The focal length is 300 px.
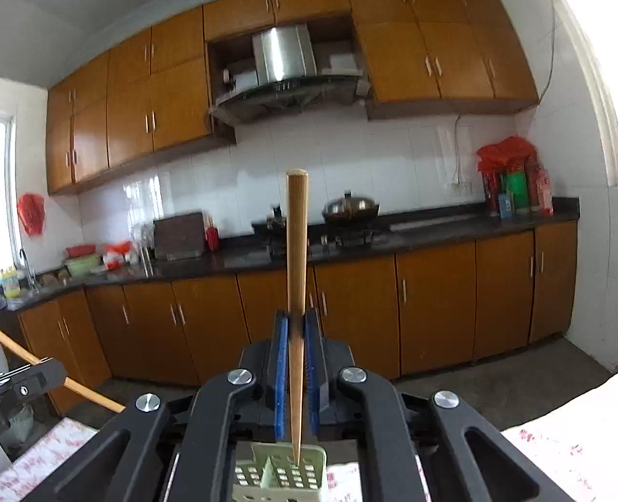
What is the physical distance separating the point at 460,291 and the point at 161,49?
7.370 ft

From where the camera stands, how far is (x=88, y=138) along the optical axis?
1.573 m

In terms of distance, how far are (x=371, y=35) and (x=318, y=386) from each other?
1.776m

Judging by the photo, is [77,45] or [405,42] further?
[77,45]

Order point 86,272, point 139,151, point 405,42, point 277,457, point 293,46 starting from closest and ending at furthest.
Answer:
1. point 277,457
2. point 405,42
3. point 293,46
4. point 139,151
5. point 86,272

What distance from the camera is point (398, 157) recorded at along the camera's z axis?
176.6cm

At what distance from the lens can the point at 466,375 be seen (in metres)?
1.327

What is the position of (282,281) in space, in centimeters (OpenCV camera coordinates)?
(-12.4, 14.2, 137.8)

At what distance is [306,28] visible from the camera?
55.19 inches

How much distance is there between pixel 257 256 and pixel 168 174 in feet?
3.362

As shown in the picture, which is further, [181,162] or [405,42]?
[181,162]

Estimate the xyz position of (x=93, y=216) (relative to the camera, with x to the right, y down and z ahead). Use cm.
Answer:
(-186.0, -28.9, 208.5)

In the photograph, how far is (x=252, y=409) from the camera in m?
0.070

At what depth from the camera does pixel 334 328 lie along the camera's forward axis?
139.5 cm

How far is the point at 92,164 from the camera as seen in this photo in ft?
5.262

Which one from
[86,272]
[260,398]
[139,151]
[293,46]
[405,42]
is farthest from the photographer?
[86,272]

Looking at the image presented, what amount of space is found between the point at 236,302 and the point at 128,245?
1.218m

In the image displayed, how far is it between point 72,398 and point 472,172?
2957 mm

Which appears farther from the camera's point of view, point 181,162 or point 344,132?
point 181,162

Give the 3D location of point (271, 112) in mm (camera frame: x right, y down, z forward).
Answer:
(-224, -840, 1659)

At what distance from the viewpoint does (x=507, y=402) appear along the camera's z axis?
1016 millimetres

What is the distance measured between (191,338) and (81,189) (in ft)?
5.427

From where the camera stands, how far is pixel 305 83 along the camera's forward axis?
132.9cm
